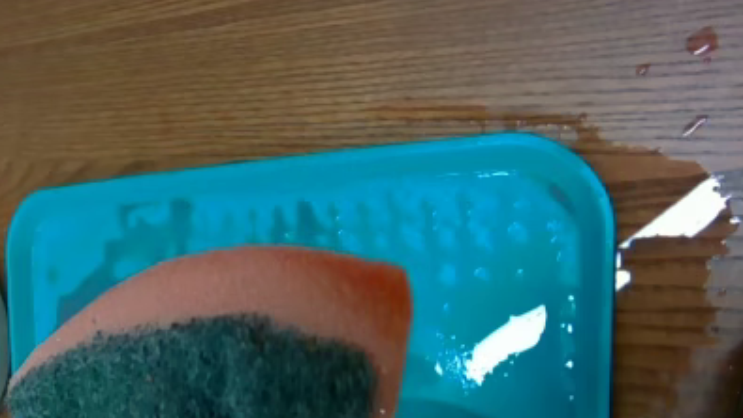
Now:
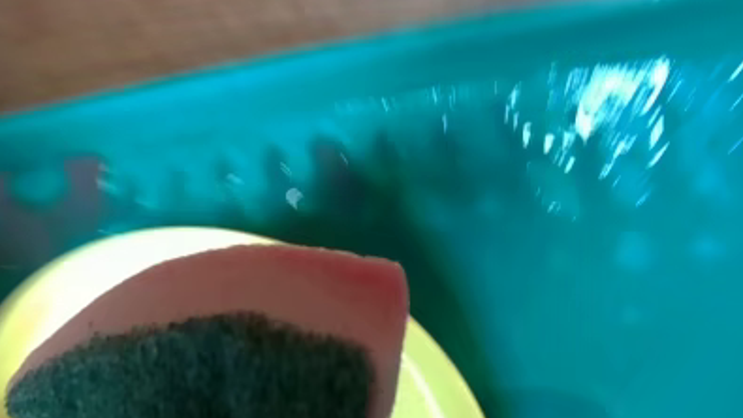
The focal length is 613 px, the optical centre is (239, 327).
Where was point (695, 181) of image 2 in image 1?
[483, 243]
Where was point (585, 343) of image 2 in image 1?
[429, 330]
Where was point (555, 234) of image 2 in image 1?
[416, 266]
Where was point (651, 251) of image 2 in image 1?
[463, 279]
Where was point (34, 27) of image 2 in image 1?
[167, 129]
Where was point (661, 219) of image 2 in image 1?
[467, 262]
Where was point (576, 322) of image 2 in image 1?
[425, 317]
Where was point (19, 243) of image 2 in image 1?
[137, 248]
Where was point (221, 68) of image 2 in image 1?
[257, 161]
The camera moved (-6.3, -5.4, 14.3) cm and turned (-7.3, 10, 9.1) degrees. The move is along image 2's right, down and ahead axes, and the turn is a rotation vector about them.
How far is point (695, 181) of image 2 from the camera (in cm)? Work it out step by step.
In image 1: (483, 243)
Lens distortion: small
Corrected for the turn = (483, 243) rotated by (7.3, -10, -9.1) degrees = (350, 139)
Parallax in x = 350 - 695 = -345 px
Pixels from centre = 350 - 239 = 111 px
Depth = (focal length × move right - pixels from centre × move ahead) / parallax = (613 × (-6.3) - 111 × 14.3) / (-345) = (-3861.9 - 1587.3) / (-345) = -5449.2 / (-345) = 15.8 cm
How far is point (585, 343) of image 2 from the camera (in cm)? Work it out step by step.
In image 1: (429, 330)
Lens distortion: small
Corrected for the turn = (429, 330) rotated by (7.3, -10, -9.1) degrees = (310, 232)
Parallax in x = 310 - 585 = -275 px
Pixels from centre = 310 - 239 = 71 px
Depth = (focal length × move right - pixels from centre × move ahead) / parallax = (613 × (-6.3) - 71 × 14.3) / (-275) = (-3861.9 - 1015.3) / (-275) = -4877.2 / (-275) = 17.7 cm
